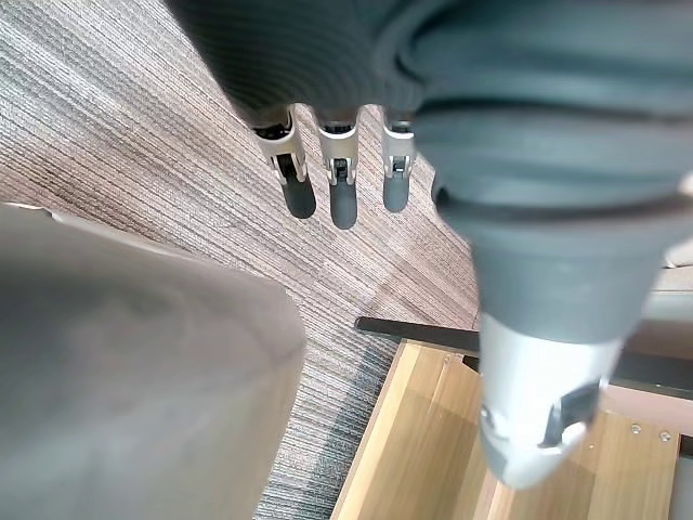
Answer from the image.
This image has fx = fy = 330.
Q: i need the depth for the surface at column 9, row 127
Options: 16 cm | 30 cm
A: 30 cm
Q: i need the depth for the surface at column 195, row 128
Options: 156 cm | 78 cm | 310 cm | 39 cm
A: 39 cm
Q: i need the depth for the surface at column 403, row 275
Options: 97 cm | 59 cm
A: 59 cm
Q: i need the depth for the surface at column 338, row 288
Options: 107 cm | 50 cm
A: 50 cm
